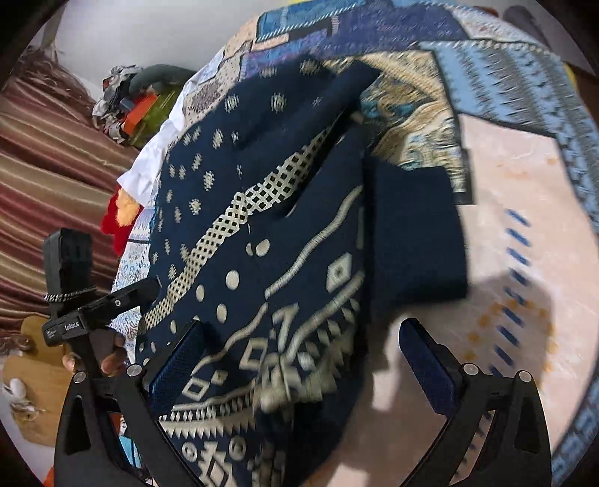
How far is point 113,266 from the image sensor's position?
4.495ft

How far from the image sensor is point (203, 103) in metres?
0.418

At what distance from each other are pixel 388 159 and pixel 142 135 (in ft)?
5.633

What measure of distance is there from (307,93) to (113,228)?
71.3 cm

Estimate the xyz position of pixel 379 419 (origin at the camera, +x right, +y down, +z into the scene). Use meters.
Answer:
(0.041, 0.089, 0.094)

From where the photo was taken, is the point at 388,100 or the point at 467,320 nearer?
the point at 467,320

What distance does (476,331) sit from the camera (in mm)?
84

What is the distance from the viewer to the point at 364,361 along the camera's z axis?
111 millimetres

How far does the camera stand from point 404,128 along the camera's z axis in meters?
0.132

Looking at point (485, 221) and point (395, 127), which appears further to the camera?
point (395, 127)

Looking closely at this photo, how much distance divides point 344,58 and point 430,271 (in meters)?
0.234

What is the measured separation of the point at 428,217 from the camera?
0.106 m

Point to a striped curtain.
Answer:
(45, 150)

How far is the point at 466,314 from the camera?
8.9cm

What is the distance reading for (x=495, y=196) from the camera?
3.65 inches

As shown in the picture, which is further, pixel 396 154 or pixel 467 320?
pixel 396 154

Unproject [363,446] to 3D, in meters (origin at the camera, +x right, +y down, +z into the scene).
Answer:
(0.034, 0.107, 0.090)
